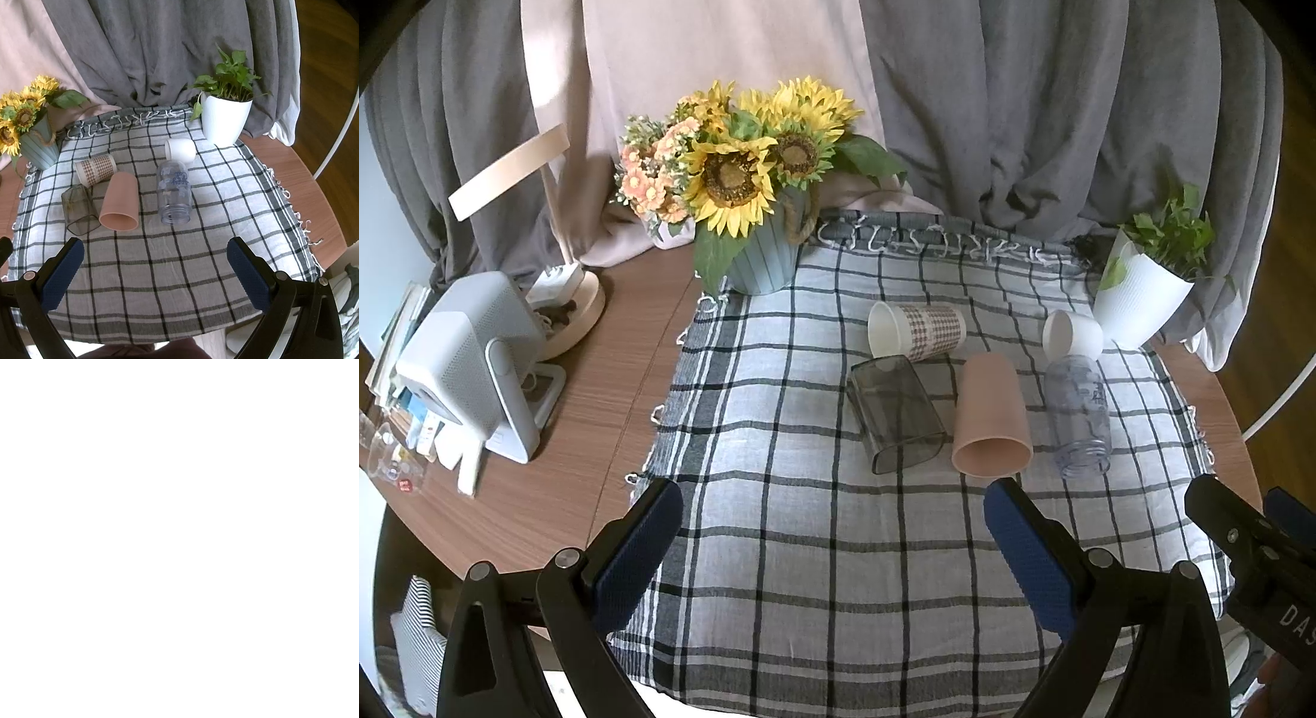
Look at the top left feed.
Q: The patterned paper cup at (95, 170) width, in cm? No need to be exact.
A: 6
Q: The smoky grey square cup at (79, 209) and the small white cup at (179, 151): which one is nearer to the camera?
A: smoky grey square cup
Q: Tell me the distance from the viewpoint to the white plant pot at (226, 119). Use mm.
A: 382
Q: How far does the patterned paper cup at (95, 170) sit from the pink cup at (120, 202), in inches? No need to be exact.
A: 5
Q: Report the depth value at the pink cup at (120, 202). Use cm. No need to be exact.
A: 31
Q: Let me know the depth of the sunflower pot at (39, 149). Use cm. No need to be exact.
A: 41
